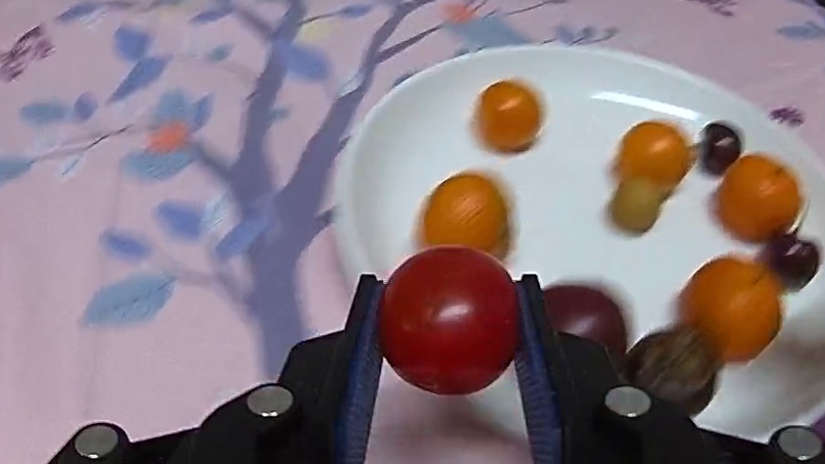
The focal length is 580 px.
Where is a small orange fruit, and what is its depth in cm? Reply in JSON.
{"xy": [508, 117], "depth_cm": 28.9}
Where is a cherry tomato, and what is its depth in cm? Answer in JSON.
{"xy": [451, 319], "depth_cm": 10.3}
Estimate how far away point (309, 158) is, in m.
0.293
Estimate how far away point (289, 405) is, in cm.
7.2
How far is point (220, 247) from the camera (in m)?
0.244
